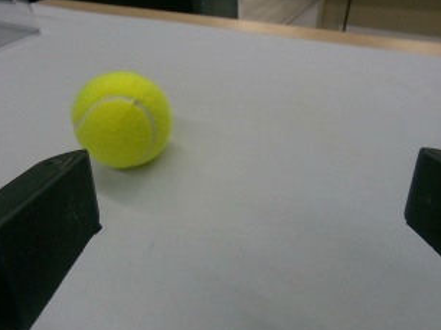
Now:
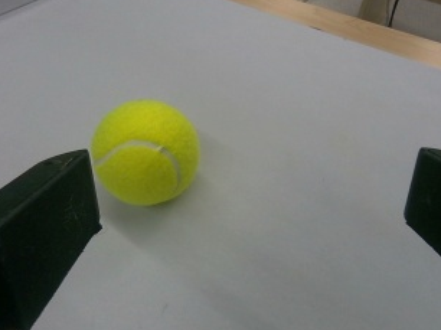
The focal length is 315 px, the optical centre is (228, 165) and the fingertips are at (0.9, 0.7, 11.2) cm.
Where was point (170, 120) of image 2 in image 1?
[141, 80]
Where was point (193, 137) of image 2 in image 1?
[163, 97]
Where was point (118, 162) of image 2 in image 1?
[96, 116]
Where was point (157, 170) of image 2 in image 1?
[133, 120]
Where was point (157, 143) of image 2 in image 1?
[130, 97]
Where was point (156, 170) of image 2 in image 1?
[132, 120]
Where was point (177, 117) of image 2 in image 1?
[147, 80]
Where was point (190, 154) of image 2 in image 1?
[162, 110]
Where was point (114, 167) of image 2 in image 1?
[93, 122]
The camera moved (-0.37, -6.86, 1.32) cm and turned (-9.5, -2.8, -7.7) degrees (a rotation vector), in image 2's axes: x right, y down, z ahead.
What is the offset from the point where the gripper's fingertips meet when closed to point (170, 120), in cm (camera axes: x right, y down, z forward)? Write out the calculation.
In image 1: (141, 80)
Lens distortion: small
With the camera's turn undone = (141, 80) rotated by (9.5, 2.8, 7.7) degrees = (169, 12)
Disparity in y = 12 − 120 = -108 px
Pixels from centre = 12 − 165 = -153 px
Depth = (focal length × move down − pixels from centre × move ahead) / disparity = (315 × (-6.86) − (-153) × 1.32) / (-108) = (-2160.9 − (-201.96)) / (-108) = -1958.94 / (-108) = 18.1 cm
Right of the camera = (x − centre x) × depth / focal length = (170 − 228) × 18.1 / 315 = -3.3 cm
Down from the camera = (y − centre y) × depth / focal length = (120 − 165) × 18.1 / 315 = -2.6 cm
From the fingertips = (right, down, depth) − fingertips = (-3.3, -2.6, 18.1) − (0.9, 0.7, 11.2) = (-4.2, -3.3, 6.9) cm
Between the fingers? no
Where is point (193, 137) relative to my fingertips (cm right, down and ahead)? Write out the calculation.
In image 1: (163, 97)
Lens distortion: small
With the camera's turn undone = (163, 97) rotated by (9.5, 2.8, 7.7) degrees = (190, 33)
Disparity in y = 33 − 137 = -104 px
Pixels from centre = 33 − 165 = -132 px
Depth = (focal length × move down − pixels from centre × move ahead) / disparity = (315 × (-6.86) − (-132) × 1.32) / (-104) = (-2160.9 − (-174.24)) / (-104) = -1986.66 / (-104) = 19.1 cm
Right of the camera = (x − centre x) × depth / focal length = (193 − 228) × 19.1 / 315 = -2.1 cm
Down from the camera = (y − centre y) × depth / focal length = (137 − 165) × 19.1 / 315 = -1.7 cm
From the fingertips = (right, down, depth) − fingertips = (-2.1, -1.7, 19.1) − (0.9, 0.7, 11.2) = (-3.0, -2.4, 7.9) cm
Between the fingers? no
